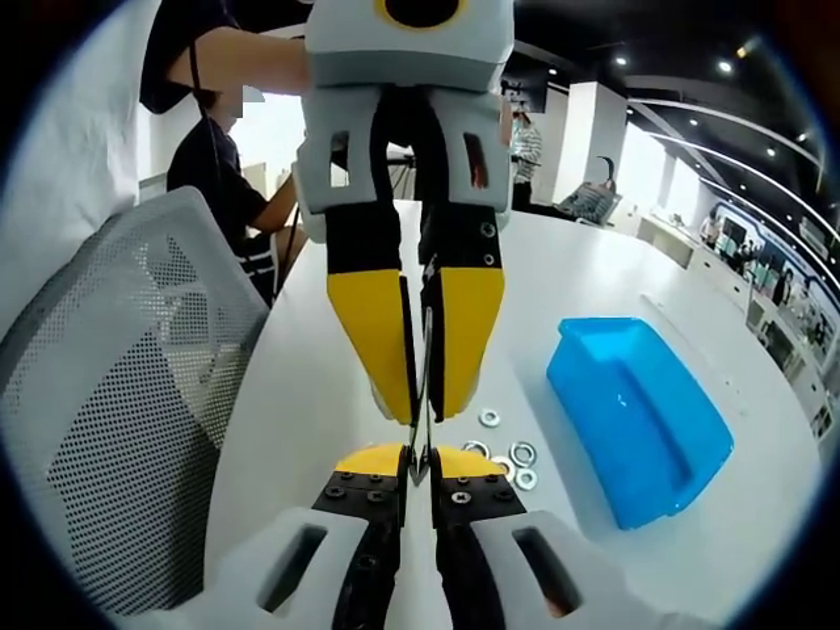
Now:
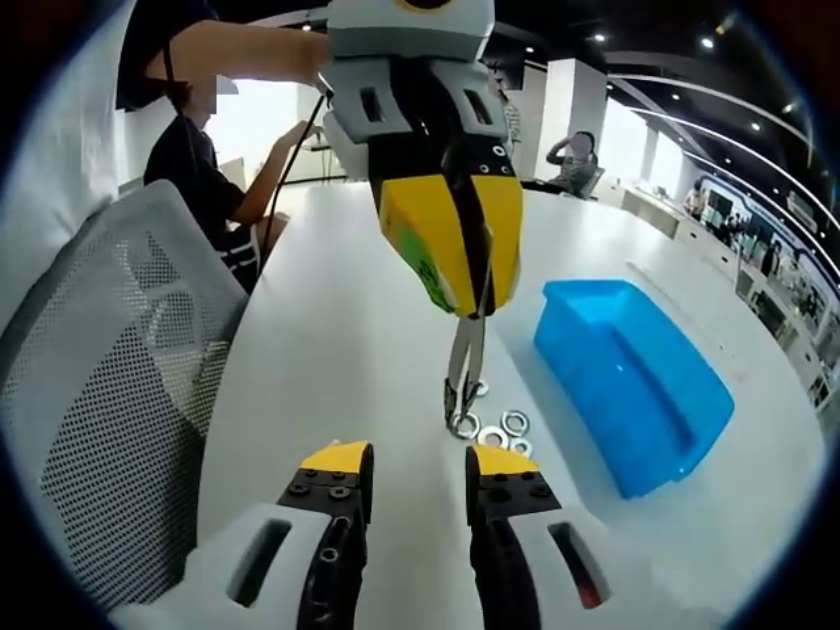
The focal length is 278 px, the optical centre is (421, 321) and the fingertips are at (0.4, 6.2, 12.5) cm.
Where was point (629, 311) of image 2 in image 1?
[639, 349]
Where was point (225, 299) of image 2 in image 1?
[244, 308]
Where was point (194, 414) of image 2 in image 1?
[207, 416]
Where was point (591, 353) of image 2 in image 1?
[600, 390]
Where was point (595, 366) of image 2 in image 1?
[602, 402]
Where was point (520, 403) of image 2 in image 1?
[529, 436]
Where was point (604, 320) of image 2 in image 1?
[615, 358]
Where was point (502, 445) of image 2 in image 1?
[508, 474]
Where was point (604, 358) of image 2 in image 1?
[611, 395]
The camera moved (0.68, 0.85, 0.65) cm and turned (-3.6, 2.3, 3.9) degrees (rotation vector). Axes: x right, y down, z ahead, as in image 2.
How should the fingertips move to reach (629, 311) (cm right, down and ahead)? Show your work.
Same point in image 1: (639, 349)
Lens distortion: too large to triangulate
Depth ≈ 21.6 cm
Right of the camera ≈ 20.2 cm
Down from the camera ≈ -0.9 cm
Offset = (right, down, depth) − fingertips = (20.2, -0.9, 21.6) − (0.4, 6.2, 12.5) = (19.8, -7.1, 9.1) cm
Between the fingers? no
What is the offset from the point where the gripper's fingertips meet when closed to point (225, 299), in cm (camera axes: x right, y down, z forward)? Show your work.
Same point in image 1: (244, 308)
Lens distortion: too large to triangulate
Depth ≈ 21.9 cm
Right of the camera ≈ -19.0 cm
Down from the camera ≈ -2.0 cm
Offset = (right, down, depth) − fingertips = (-19.0, -2.0, 21.9) − (0.4, 6.2, 12.5) = (-19.4, -8.2, 9.4) cm
Between the fingers? no
